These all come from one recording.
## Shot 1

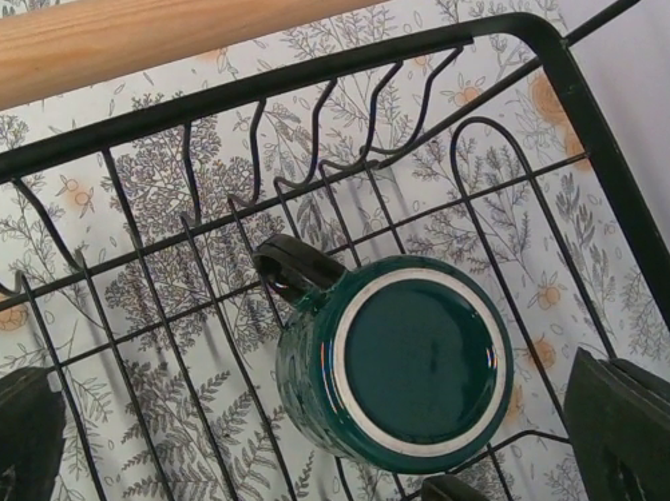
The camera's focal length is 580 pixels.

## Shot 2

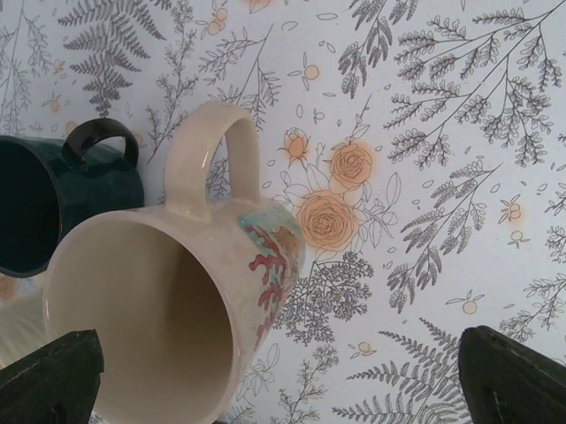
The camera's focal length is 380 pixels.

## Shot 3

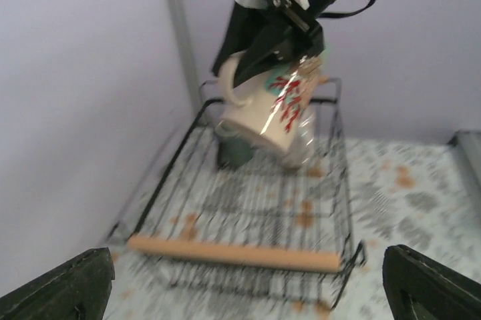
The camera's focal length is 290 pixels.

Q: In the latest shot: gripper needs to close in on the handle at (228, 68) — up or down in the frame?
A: up
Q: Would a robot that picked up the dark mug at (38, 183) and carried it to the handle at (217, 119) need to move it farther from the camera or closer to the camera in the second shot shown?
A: closer
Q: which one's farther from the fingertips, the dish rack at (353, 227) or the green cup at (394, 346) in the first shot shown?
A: dish rack
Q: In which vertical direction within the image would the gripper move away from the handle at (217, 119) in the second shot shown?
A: down
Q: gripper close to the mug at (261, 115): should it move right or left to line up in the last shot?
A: right
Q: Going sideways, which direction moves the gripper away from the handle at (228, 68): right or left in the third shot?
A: right
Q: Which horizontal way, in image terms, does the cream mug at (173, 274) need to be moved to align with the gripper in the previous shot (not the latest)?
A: right
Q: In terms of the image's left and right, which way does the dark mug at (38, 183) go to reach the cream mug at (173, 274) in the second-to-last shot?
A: right
